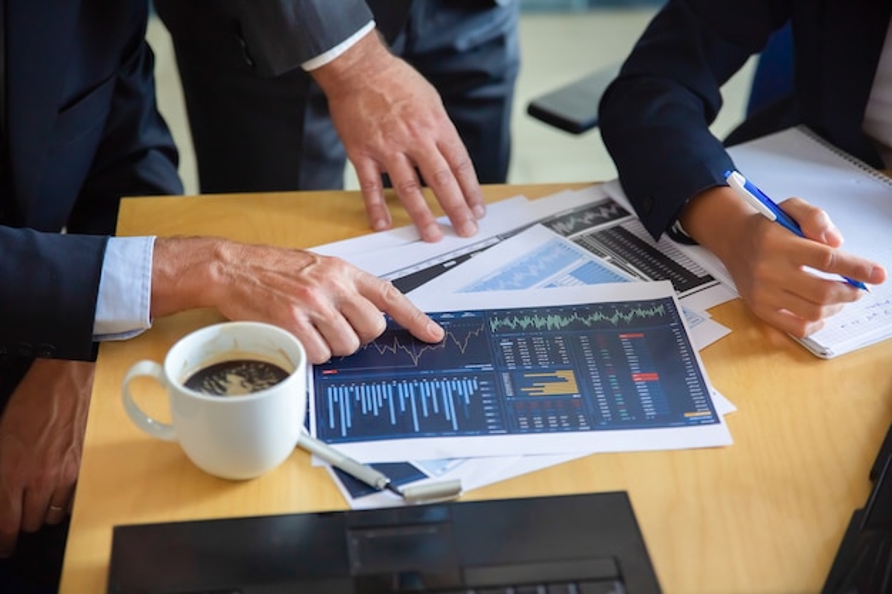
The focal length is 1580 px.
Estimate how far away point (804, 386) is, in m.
1.135
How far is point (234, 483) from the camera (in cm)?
103.9
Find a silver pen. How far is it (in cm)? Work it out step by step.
Position in the image: (379, 477)
Edge pixels: (298, 445), (455, 497)
Size in the image = sqrt((455 - 298)^2 + (497 - 445)^2) = 165 px
Physical size: about 10.8 cm
Depth = focal length * physical size / size in the image = 1580 * 10.8 / 165 = 103.4 cm
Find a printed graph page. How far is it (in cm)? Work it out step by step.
Position in the image: (525, 379)
Edge pixels: (311, 399), (701, 365)
Size in the image = sqrt((701 - 311)^2 + (399 - 365)^2) = 391 px
Physical size: about 27.8 cm
Depth = focal length * physical size / size in the image = 1580 * 27.8 / 391 = 112.3 cm
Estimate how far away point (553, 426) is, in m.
1.084
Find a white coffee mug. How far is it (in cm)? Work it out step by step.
Position in the image: (228, 418)
Edge pixels: (123, 398), (305, 400)
Size in the image = sqrt((305 - 123)^2 + (400 - 398)^2) = 182 px
Physical size: about 11.7 cm
Depth = focal length * physical size / size in the image = 1580 * 11.7 / 182 = 101.6 cm
